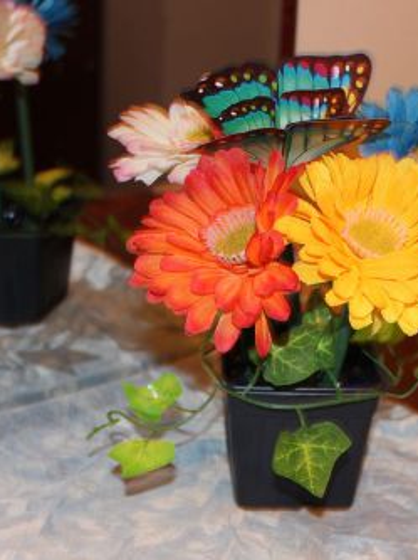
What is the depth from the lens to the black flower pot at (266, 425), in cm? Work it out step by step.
Opposite edges: (352, 350), (351, 505)
Physical size across the line of sight ≈ 10.4 cm
Size in pixels = √((352 − 351)² + (505 − 350)²) = 155 px
Focal length ≈ 960 px
Distance = focal length × physical size / size in pixels = 960 × 10.4 / 155 = 64.4 cm
